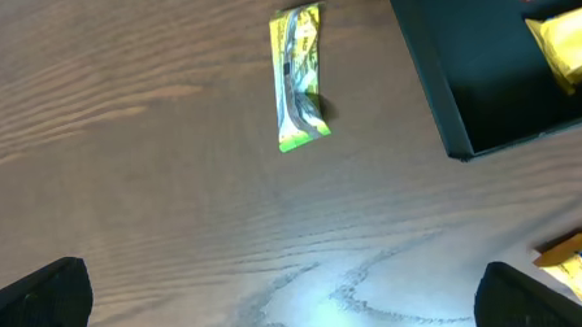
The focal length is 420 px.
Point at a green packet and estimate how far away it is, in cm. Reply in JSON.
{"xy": [298, 77], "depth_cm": 35.0}
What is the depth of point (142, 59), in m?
0.417
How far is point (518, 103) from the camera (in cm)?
33.0
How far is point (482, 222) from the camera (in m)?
0.337
